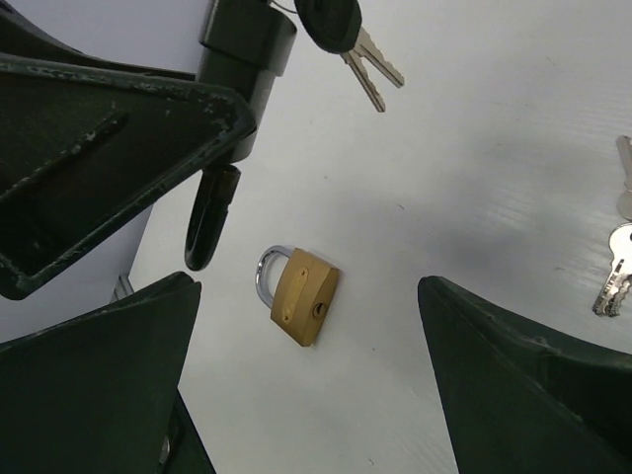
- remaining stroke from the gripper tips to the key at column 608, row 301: 7 mm
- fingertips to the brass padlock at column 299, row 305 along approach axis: 72 mm
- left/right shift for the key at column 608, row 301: right 136 mm
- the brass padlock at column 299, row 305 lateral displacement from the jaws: left 9 mm
